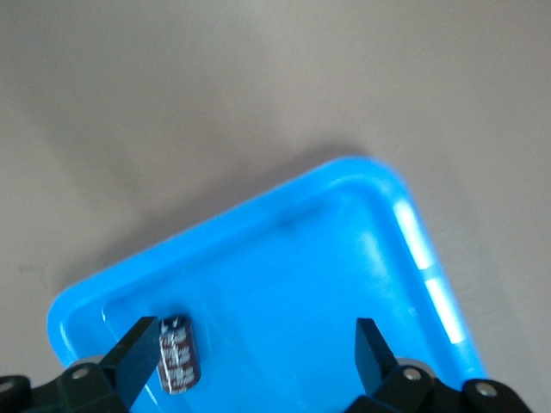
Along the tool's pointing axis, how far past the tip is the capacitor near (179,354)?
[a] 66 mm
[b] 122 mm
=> a
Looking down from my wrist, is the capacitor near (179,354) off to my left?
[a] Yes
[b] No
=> a
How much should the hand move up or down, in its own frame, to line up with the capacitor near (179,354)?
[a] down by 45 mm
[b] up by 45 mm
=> a
